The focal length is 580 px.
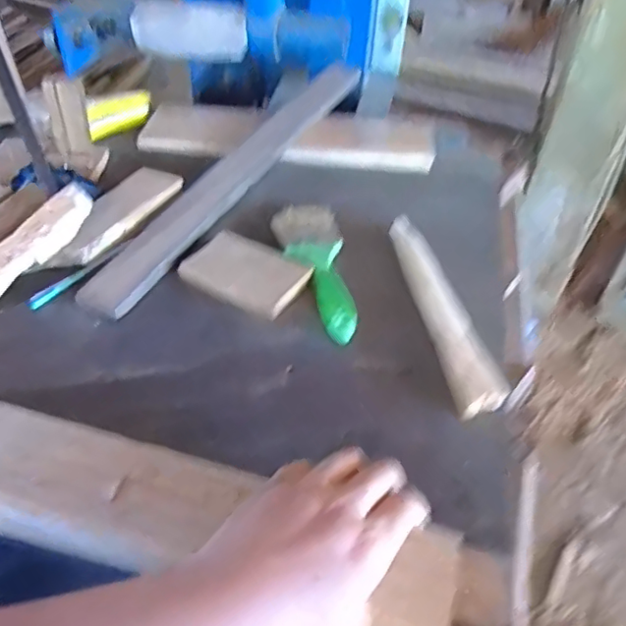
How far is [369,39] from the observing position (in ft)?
3.003

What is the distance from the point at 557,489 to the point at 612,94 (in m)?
0.788

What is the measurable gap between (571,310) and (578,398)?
0.297 meters

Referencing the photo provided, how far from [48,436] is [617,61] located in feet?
3.636

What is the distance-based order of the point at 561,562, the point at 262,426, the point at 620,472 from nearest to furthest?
the point at 262,426
the point at 561,562
the point at 620,472

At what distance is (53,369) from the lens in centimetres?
50.0

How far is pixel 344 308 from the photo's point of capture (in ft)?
1.794

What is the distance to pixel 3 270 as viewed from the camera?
54.2cm

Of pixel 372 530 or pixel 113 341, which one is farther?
pixel 113 341

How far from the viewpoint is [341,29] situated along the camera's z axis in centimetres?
89.9

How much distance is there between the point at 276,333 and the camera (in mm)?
546

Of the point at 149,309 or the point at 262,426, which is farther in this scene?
the point at 149,309

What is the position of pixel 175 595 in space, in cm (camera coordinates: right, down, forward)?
(-7.1, 14.5, 29.1)

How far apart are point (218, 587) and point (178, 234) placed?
1.280 feet

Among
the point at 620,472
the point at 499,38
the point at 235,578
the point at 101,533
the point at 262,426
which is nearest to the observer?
the point at 235,578

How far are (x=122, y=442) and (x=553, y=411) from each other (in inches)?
48.21

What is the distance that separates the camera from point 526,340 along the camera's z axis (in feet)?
4.623

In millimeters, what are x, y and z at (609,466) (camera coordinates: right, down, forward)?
(642, 334, 1299)

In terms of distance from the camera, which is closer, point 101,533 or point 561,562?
point 101,533

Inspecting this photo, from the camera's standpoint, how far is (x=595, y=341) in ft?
5.033

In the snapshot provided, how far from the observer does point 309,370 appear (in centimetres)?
51.2

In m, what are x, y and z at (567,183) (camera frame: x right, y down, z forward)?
(0.511, -0.262, 1.209)

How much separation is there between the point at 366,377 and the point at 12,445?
280 millimetres
